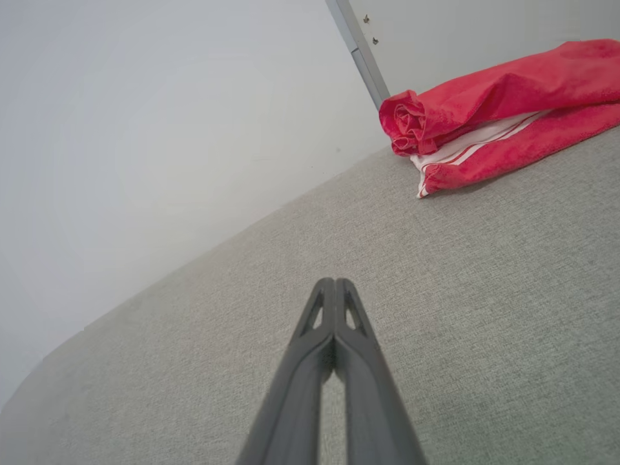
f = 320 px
Verify: pixel (202, 425) has smaller depth from the camera than pixel (454, 69).
Yes
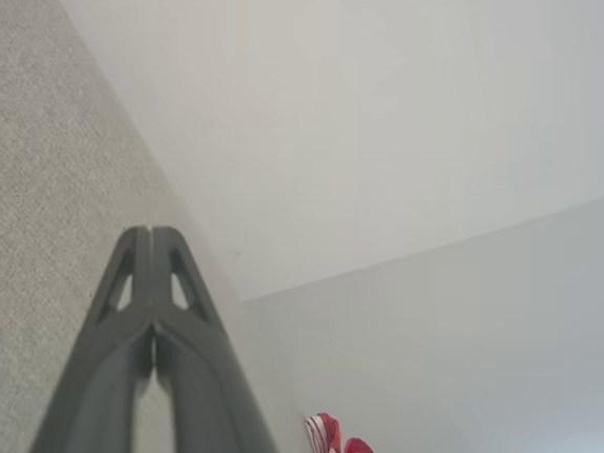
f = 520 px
Verify: pixel (42, 371) has smaller depth from the camera than pixel (327, 445).
Yes
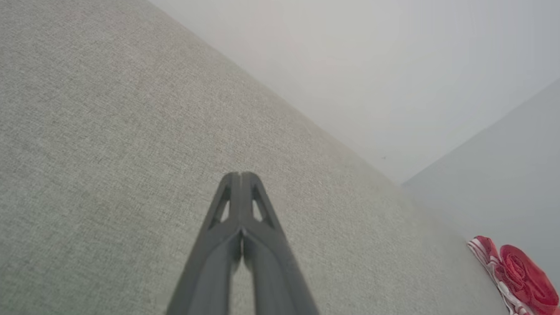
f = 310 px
Verify: pixel (145, 193) has smaller depth from the camera than pixel (310, 44).
Yes
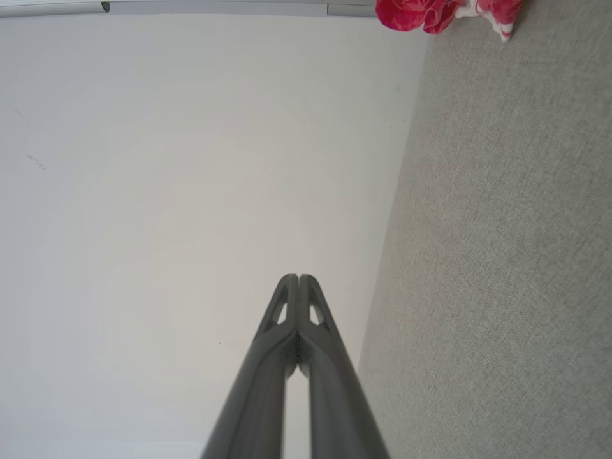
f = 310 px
Verify: pixel (583, 270) has smaller depth from the camera than pixel (483, 198).
Yes
